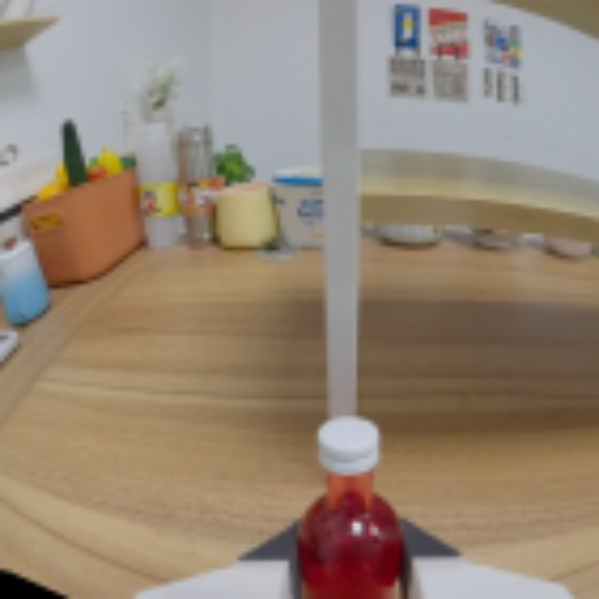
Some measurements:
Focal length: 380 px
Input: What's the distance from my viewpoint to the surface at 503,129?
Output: 158.6 cm
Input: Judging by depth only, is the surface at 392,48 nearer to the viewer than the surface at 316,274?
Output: no
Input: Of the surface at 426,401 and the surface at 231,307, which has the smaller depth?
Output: the surface at 426,401
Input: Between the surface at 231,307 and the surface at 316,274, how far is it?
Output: 12.0 cm
